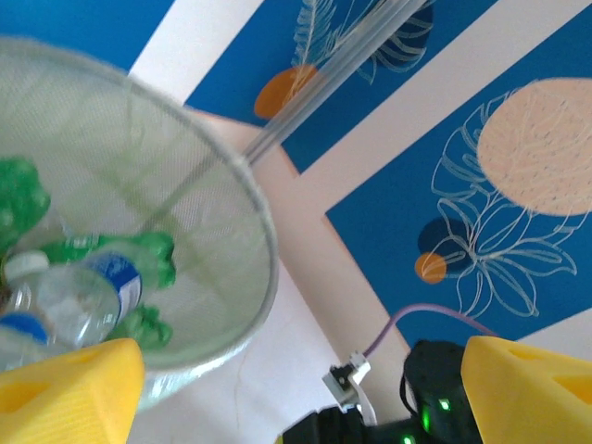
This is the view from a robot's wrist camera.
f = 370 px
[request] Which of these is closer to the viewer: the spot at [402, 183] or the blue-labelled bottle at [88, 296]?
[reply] blue-labelled bottle at [88, 296]
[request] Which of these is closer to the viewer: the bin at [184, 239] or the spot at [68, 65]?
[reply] spot at [68, 65]
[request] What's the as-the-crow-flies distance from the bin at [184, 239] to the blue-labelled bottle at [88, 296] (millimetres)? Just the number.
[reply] 160
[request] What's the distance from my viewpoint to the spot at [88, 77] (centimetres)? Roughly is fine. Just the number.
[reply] 30
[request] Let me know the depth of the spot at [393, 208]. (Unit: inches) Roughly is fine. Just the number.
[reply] 30
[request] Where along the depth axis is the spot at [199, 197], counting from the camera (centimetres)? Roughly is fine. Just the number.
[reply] 38
